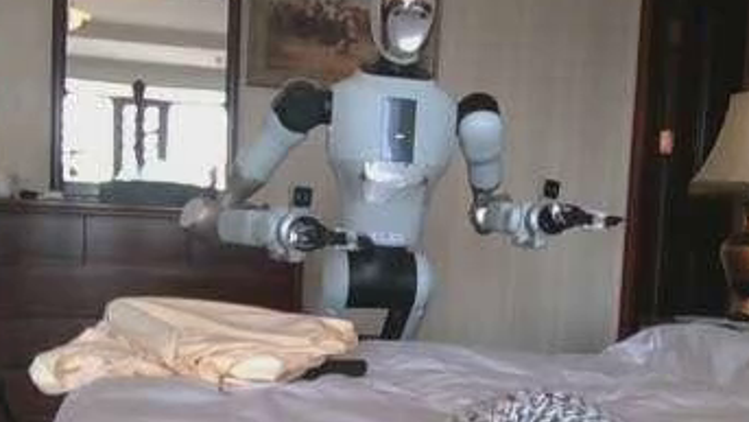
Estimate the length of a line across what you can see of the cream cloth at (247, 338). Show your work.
Real size ≈ 47.7 cm
Edge pixels: (59, 346), (355, 334)
Size in the image = sqrt((355 - 59)^2 + (346 - 334)^2) = 296 px
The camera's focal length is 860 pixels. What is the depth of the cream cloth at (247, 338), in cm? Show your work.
Depth = focal length * real size / size in the image = 860 * 47.7 / 296 = 138.6 cm
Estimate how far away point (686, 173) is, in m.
3.90
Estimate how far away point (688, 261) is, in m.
3.94
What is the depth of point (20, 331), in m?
2.97
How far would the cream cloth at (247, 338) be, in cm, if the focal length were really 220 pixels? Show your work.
Depth = focal length * real size / size in the image = 220 * 47.7 / 296 = 35.5 cm
